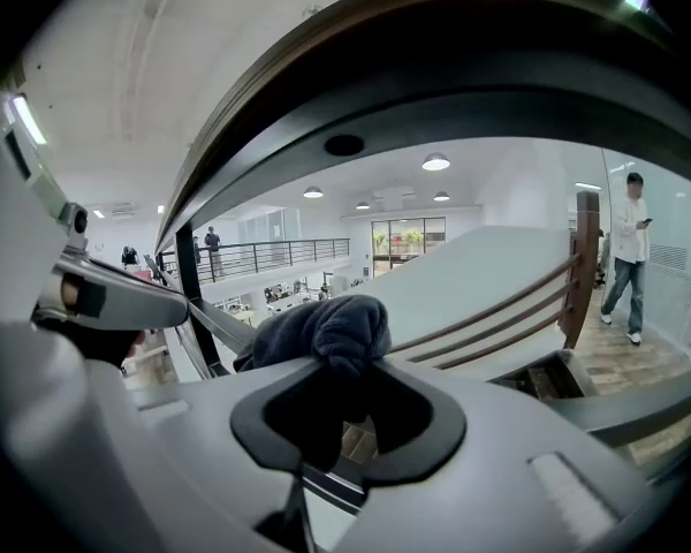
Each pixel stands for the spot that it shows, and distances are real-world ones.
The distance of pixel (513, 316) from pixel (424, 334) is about 79.0 centimetres.
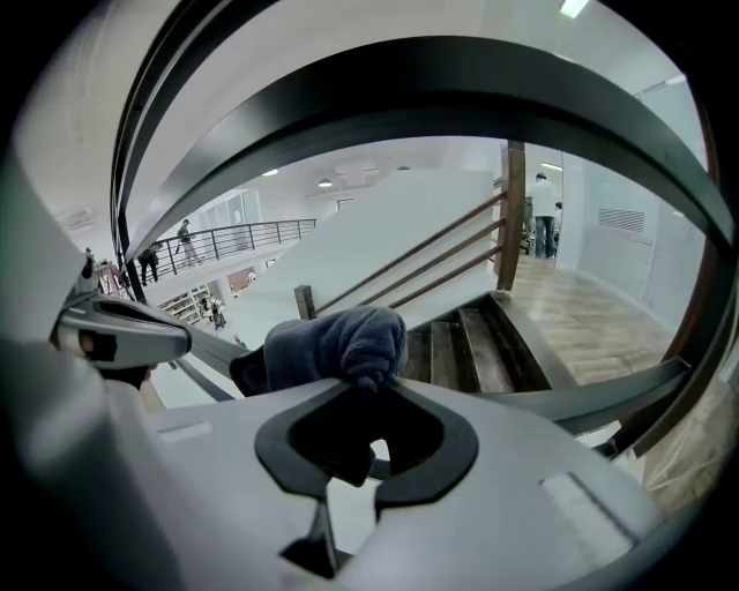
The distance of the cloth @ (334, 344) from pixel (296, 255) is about 195.9 centimetres.
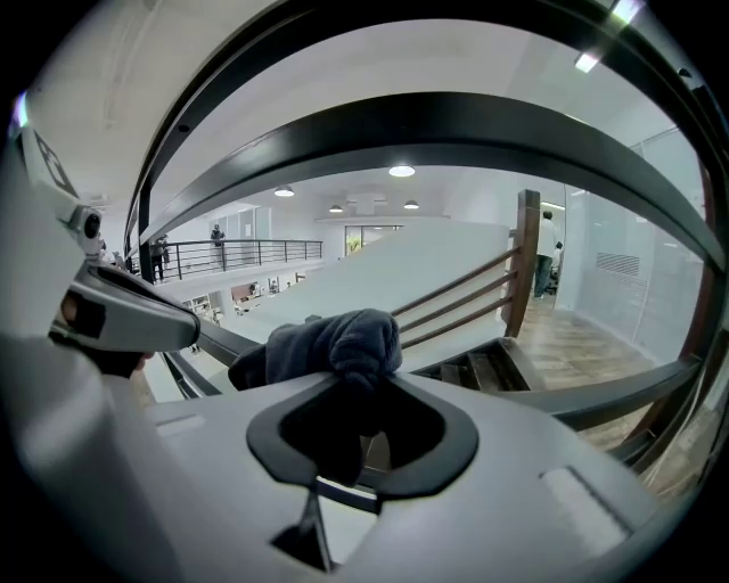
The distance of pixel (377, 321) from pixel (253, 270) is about 581.1 centimetres.
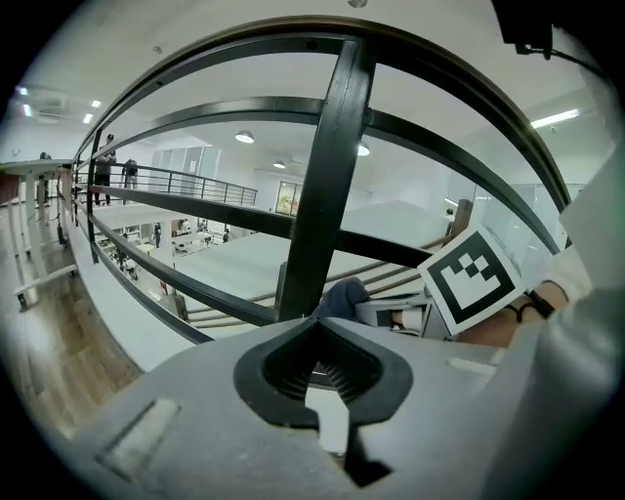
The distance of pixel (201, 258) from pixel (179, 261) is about 63.0 centimetres.
